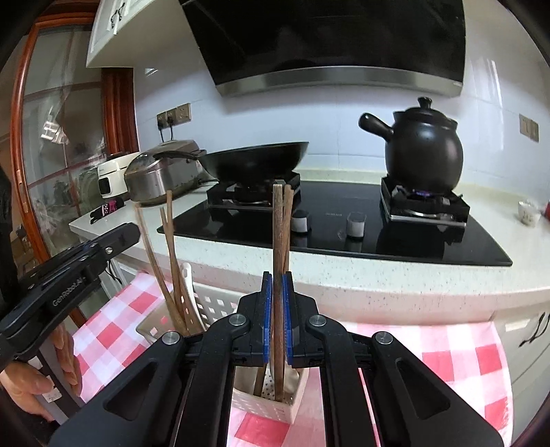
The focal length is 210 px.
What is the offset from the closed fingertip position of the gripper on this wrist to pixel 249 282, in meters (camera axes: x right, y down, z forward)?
(-0.042, 0.046, 0.181)

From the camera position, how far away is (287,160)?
0.480 m

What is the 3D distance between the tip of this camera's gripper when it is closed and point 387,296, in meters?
0.190

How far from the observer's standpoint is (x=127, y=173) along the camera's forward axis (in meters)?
0.642

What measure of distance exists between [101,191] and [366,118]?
1.156 metres

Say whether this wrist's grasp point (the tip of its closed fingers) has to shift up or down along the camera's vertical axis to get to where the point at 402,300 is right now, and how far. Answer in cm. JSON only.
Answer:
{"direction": "down", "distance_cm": 6.1}

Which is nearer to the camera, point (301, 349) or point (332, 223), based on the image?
point (301, 349)

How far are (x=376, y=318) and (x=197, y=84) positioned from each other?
1.092 m

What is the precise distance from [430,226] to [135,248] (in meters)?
0.659

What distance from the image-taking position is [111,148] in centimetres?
94.9

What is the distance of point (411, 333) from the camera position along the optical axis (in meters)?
0.256

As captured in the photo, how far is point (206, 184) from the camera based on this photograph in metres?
0.880

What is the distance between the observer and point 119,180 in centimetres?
79.5

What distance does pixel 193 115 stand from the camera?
0.858 m

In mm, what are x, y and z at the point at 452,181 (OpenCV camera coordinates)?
(389, -102, 339)

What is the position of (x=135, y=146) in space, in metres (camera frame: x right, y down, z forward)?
(-0.876, -0.506, 1.042)

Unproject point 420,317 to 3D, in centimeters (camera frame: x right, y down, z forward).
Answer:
(22.2, 13.9, 25.1)

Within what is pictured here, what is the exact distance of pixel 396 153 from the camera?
0.395m

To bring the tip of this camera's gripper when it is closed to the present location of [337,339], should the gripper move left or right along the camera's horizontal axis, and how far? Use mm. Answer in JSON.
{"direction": "right", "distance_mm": 21}

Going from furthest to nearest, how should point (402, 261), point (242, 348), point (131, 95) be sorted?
point (131, 95)
point (402, 261)
point (242, 348)

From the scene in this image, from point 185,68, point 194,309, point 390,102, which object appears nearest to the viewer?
point 194,309

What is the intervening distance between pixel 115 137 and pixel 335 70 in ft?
4.144

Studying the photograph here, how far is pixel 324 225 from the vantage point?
416 millimetres

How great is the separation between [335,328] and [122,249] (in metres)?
0.164

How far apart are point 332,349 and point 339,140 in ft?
2.556

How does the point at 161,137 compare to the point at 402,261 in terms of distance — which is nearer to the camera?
the point at 402,261
